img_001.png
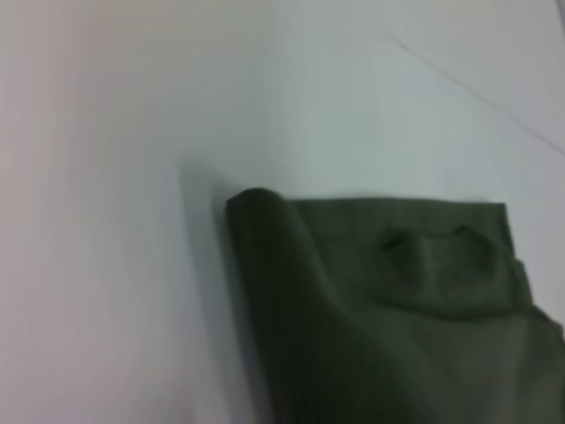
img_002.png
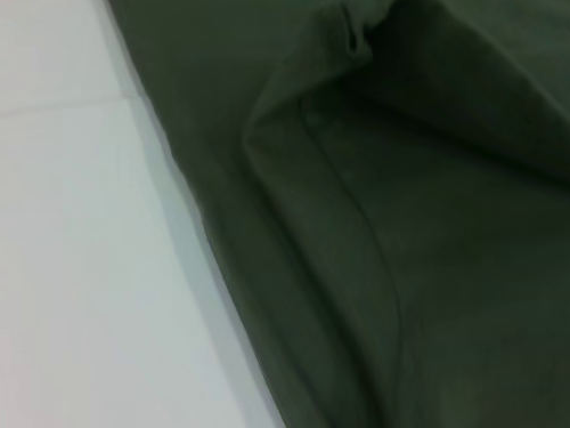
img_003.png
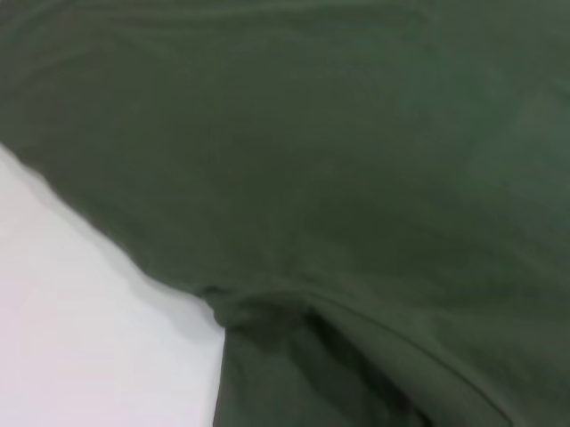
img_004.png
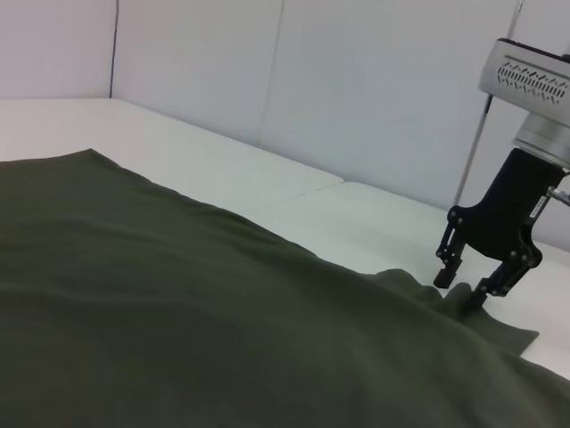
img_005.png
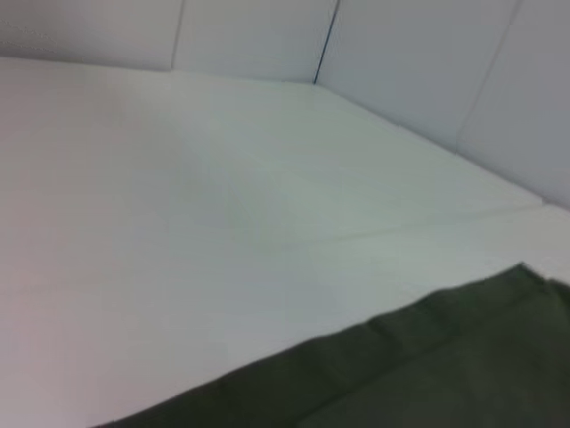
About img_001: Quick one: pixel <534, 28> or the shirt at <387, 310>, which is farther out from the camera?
Pixel <534, 28>
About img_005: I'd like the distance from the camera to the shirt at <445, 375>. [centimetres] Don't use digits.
Thirty-nine centimetres
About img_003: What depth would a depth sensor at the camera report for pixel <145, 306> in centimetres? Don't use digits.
Twenty-nine centimetres
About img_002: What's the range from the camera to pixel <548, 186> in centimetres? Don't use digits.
Twenty-eight centimetres
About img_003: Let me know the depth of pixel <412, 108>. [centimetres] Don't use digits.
Thirty-five centimetres
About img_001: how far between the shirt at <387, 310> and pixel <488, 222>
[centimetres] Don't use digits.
Sixteen centimetres
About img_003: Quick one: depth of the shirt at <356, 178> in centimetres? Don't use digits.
Thirty-two centimetres
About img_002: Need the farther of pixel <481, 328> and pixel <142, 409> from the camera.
Pixel <481, 328>
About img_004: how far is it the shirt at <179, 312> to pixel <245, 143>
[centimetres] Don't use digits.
Sixty-four centimetres
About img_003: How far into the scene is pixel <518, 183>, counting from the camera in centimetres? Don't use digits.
Thirty centimetres
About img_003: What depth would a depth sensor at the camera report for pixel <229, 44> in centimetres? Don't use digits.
Forty-two centimetres
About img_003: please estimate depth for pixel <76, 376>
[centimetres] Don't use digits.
Twenty-seven centimetres
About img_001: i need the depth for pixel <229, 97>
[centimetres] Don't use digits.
Twenty-five centimetres
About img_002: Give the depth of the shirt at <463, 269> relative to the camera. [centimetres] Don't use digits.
Twenty-five centimetres
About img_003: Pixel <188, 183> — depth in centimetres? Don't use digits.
Thirty-four centimetres
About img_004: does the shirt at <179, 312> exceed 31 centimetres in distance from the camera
Yes
